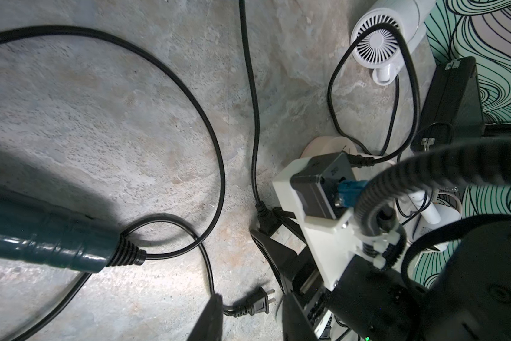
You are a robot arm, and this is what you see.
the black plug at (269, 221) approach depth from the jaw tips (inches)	5.4
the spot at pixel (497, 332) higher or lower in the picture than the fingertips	lower
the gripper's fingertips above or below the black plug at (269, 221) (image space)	below
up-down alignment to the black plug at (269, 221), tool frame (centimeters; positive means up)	-5.8
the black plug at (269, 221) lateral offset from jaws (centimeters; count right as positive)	2.0
